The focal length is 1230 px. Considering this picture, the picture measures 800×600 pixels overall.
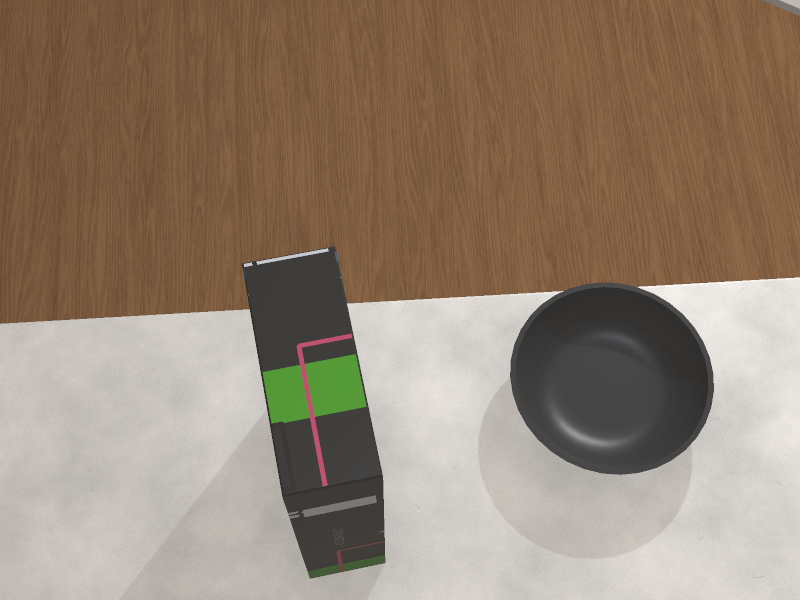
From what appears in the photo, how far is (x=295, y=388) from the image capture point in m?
0.502

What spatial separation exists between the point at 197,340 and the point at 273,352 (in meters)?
0.202

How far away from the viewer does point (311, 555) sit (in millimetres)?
595

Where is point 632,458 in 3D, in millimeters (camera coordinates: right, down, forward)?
(125, 85, 660)

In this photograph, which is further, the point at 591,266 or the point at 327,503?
the point at 591,266

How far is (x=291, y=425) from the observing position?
49.6 centimetres

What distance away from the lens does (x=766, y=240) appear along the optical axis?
5.417 ft

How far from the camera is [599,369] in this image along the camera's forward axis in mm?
690

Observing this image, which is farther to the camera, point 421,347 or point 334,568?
point 421,347

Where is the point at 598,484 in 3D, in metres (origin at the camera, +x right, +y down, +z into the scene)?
(0.108, 0.101, 0.668)

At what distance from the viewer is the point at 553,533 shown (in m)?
0.657

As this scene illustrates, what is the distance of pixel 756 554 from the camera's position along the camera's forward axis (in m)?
0.654

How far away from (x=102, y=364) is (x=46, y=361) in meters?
0.032

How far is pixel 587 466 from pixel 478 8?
126.1 centimetres

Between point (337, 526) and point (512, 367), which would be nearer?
point (337, 526)

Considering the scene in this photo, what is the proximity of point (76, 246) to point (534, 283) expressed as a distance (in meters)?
0.614

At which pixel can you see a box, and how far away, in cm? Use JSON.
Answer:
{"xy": [317, 410], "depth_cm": 49.8}

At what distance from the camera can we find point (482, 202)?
167.1 cm
